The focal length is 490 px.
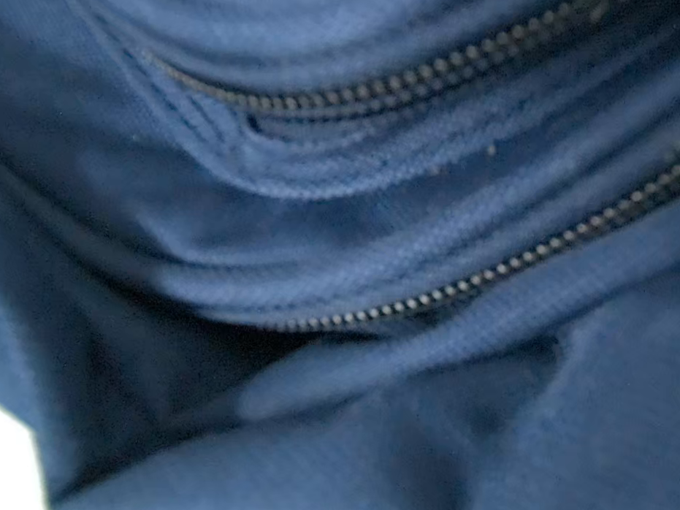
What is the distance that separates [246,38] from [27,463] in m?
0.148

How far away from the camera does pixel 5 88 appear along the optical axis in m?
0.125

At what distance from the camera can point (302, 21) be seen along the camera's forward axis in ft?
0.247

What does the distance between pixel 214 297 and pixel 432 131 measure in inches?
1.93

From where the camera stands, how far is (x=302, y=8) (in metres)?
0.075

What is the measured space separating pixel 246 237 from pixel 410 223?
31mm

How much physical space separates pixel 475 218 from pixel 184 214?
0.178 ft

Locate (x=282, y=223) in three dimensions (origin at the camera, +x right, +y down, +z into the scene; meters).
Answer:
(-0.009, -0.005, 0.092)

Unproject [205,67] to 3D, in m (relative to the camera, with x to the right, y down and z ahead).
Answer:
(-0.020, -0.028, 0.090)

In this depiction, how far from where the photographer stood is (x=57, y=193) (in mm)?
114

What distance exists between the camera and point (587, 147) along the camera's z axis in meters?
0.065

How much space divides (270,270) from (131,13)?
45 mm

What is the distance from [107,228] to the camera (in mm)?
108

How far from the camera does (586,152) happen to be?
65 mm

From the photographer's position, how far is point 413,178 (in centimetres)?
7.9

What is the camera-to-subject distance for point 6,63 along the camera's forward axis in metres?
0.126

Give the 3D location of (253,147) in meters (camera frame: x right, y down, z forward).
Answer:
(-0.013, -0.017, 0.092)

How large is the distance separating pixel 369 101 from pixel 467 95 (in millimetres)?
14
